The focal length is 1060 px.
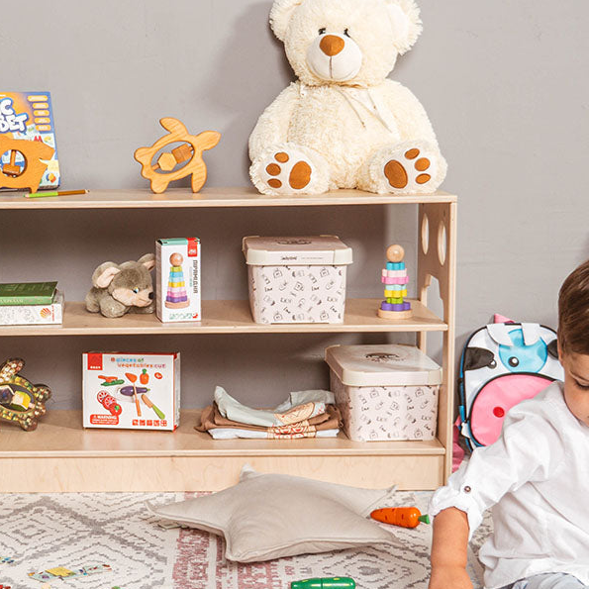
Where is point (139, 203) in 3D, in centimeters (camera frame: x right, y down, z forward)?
(-35, -21, 242)

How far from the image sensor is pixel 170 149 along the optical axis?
2739 mm

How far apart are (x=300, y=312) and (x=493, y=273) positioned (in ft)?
2.19

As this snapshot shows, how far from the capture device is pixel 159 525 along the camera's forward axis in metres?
2.25

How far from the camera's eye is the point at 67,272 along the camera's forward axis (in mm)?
2829

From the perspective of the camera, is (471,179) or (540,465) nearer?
(540,465)

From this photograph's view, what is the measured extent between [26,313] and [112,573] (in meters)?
0.75

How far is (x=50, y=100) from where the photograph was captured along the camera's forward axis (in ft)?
8.95

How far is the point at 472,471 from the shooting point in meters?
1.67

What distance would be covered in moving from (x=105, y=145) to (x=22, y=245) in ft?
1.14

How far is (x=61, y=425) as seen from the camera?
2700mm

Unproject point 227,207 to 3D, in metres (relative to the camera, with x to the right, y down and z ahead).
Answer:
(-0.18, -0.23, 2.83)

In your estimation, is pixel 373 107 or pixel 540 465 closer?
pixel 540 465

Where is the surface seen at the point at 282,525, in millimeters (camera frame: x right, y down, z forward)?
(-23, 446, 2026)

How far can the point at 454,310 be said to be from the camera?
2.70 m

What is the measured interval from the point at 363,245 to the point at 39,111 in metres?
0.91

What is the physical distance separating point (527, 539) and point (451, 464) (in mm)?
816

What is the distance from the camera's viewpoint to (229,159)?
280 cm

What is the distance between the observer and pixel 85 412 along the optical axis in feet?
8.68

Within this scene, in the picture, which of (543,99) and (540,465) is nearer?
(540,465)

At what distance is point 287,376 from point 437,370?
1.70 feet
